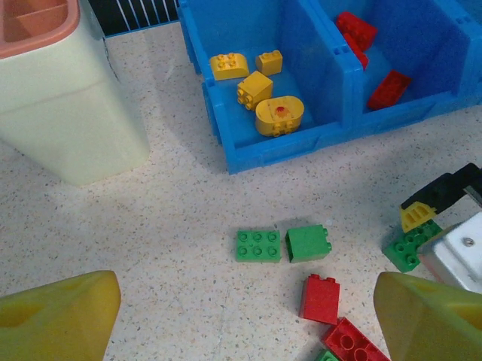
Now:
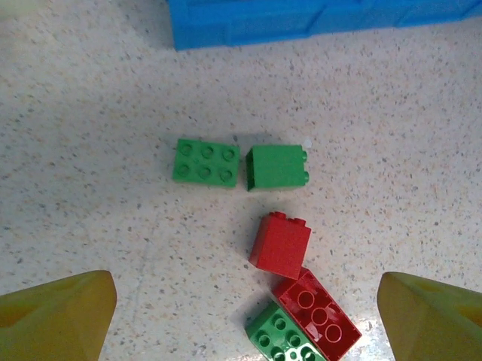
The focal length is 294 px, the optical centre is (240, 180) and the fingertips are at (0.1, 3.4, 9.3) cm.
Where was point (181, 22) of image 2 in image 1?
[232, 160]
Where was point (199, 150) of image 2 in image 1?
[252, 236]
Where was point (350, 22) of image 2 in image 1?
[341, 138]
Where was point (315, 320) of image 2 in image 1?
[357, 359]
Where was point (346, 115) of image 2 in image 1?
[354, 198]
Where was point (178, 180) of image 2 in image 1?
[240, 260]
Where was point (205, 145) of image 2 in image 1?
[255, 233]
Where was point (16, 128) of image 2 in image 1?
[133, 237]
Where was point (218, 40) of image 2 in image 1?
[256, 164]
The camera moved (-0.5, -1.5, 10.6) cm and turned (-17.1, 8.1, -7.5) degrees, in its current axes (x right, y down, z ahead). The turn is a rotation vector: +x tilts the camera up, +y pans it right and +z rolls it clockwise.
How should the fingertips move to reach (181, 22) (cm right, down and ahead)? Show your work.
Match in image 1: (232, 160)
Lens distortion: small
Without the rotation = (232, 160) rotated by (17.1, -8.1, 7.5) degrees = (197, 62)
Disparity in y = 62 - 22 = 40 px
Pixels from centre = 62 - 180 = -118 px
Depth = (focal length * move down - pixels from centre * move ahead) / disparity = (294 * (-1.5) - (-118) * 10.6) / 40 = (-441 - (-1250.8)) / 40 = 809.8 / 40 = 20.2 cm
Right of the camera ≈ -4.2 cm
Down from the camera ≈ -11.0 cm
Offset = (right, down, depth) - fingertips = (-4.2, -11.0, 20.2) - (0.1, 3.4, 9.3) = (-4.3, -14.4, 10.9) cm
Between the fingers? no
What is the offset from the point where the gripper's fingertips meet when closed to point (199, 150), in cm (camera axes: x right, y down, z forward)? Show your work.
Match in image 1: (252, 236)
Lens distortion: small, but the parallax is too slight for a reliable depth
Depth ≈ 22.2 cm
Right of the camera = (x - centre x) * depth / focal length = (199 - 240) * 22.2 / 294 = -3.1 cm
Down from the camera = (y - centre y) * depth / focal length = (150 - 180) * 22.2 / 294 = -2.3 cm
Offset = (right, down, depth) - fingertips = (-3.1, -2.3, 22.2) - (0.1, 3.4, 9.3) = (-3.2, -5.7, 12.9) cm
Between the fingers? no
